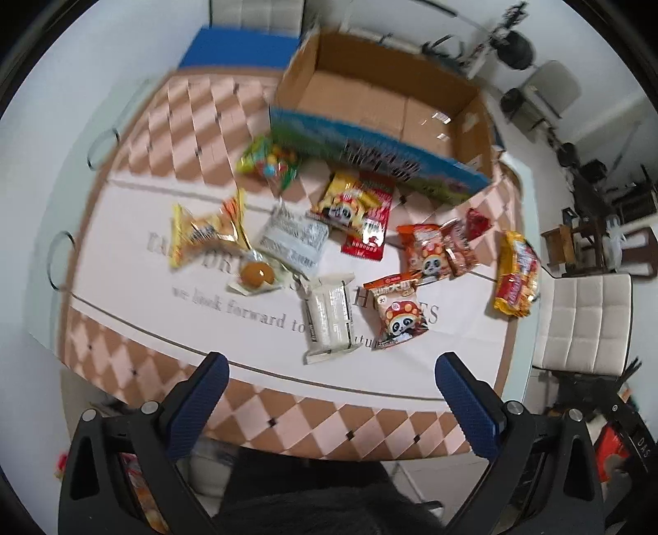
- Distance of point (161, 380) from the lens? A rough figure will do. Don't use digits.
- Twelve inches
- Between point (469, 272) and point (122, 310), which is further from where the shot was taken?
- Point (469, 272)
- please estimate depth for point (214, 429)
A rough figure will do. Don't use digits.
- Twelve inches
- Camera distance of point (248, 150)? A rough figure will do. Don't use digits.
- Thirteen inches
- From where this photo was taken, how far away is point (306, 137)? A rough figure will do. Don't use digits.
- Twelve inches
